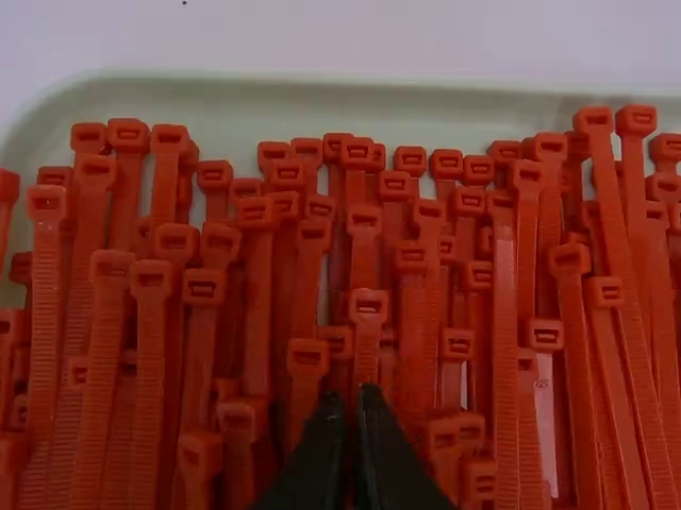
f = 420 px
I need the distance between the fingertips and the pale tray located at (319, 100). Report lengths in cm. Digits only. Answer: 8.8
